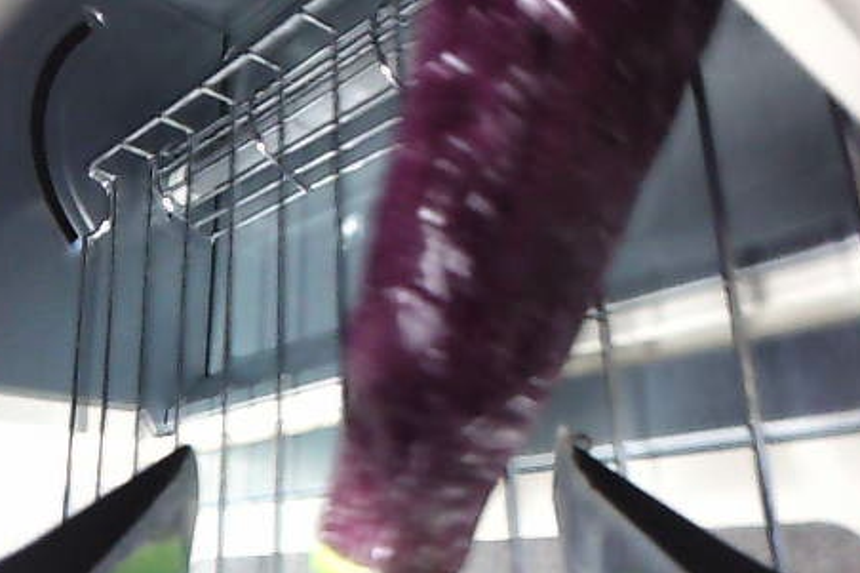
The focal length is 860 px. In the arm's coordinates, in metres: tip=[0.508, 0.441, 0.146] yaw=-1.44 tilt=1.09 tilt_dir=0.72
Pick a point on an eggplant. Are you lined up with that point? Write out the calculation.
Eggplant: at (514, 208)
Going straight down, the gripper lands at: (425, 477)
Offset right in the image ≈ 0.028 m
Offset up in the image ≈ 0.036 m
Image right, in the arm's axes = (cos(yaw), sin(yaw)) = (cos(-1.44), sin(-1.44)) = (0.130, -0.991)
Image up, in the arm's axes = (-sin(yaw), cos(yaw)) = (0.991, 0.130)
Move = offset right × image right + offset up × image up = 0.028 × (0.130, -0.991) + 0.036 × (0.991, 0.130) = (0.039, -0.023) m
Goal = tip + move = (0.508, 0.441) + (0.039, -0.023) = (0.547, 0.418) m
Length of the move = √(0.039² + (-0.023)²) = 0.045 m
Lined up (within 0.02 m)? 0.045 ≥ 0.02, so no
